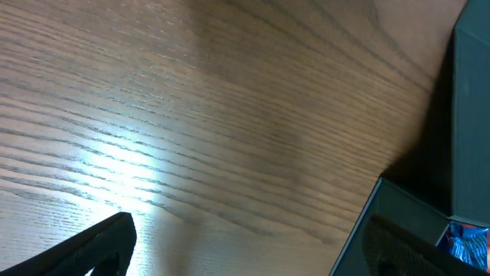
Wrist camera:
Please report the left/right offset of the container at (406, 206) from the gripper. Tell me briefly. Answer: Roughly 15.7cm to the right for the container at (406, 206).
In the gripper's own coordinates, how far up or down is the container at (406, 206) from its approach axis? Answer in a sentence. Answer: The gripper's vertical error to the container at (406, 206), expressed in its own frame, is 9.4cm down.
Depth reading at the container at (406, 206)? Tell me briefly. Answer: 24.2cm, roughly.
